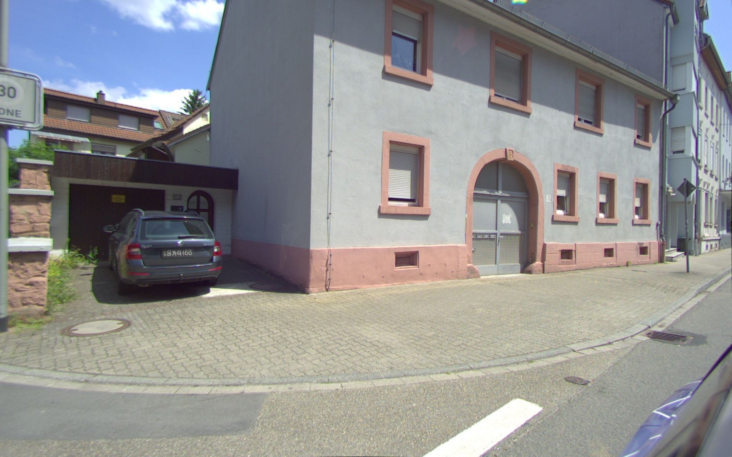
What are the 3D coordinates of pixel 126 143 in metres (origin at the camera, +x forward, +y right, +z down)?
(29.15, -18.11, -6.01)

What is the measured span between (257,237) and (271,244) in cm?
101

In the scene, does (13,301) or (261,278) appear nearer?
(13,301)

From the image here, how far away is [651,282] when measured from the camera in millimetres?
9710

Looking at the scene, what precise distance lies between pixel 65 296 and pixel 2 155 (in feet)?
52.0

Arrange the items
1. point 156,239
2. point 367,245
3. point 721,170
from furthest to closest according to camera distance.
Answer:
point 721,170, point 367,245, point 156,239

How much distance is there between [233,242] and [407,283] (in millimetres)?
6225

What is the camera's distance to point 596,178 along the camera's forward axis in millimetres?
12875

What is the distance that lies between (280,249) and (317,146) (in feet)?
8.62

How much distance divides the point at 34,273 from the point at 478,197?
30.7ft

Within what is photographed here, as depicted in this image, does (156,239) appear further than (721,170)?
No

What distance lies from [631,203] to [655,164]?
2.42 meters

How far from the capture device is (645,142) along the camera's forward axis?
1456 cm

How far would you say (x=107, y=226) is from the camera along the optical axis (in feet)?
27.3

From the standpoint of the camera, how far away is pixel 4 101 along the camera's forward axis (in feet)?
16.3

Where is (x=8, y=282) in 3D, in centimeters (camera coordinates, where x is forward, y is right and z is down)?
(522, -486, 77)

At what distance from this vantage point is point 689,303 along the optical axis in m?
7.71

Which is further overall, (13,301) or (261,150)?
(261,150)

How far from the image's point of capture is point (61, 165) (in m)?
8.99

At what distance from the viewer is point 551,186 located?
11.6 m

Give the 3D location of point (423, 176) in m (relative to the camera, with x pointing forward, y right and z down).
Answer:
(8.95, 1.48, -1.10)

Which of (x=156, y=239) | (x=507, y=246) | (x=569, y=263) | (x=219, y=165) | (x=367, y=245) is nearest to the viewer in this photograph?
(x=156, y=239)

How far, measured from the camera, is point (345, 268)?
25.4 ft
